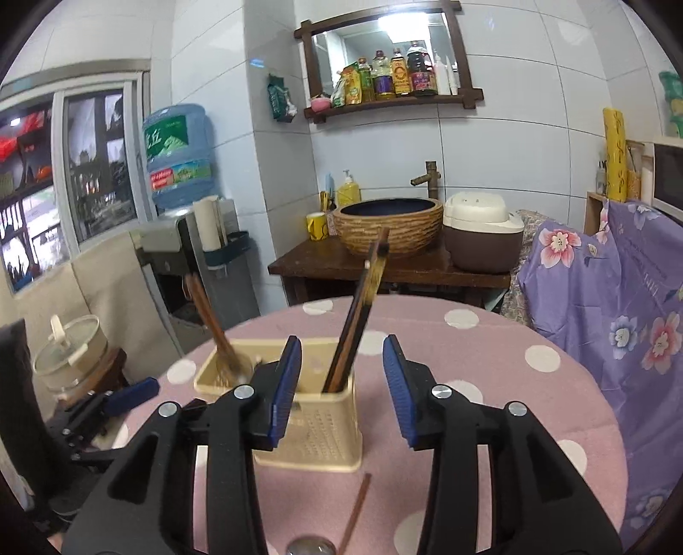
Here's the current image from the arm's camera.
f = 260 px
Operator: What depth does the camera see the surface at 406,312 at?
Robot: 52.6 centimetres.
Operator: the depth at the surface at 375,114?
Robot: 95.6 centimetres.
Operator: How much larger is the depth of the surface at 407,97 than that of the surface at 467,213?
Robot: 23.1 centimetres.
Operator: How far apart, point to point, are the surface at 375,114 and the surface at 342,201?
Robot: 41.6 centimetres.
